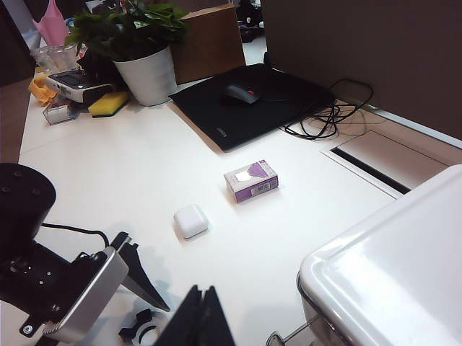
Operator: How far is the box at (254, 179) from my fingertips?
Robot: 42 centimetres
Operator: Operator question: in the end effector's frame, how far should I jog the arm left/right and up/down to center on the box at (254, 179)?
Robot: 3 centimetres right; 20 centimetres down
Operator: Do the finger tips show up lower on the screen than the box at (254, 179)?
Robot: yes
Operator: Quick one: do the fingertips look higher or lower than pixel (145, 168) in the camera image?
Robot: lower
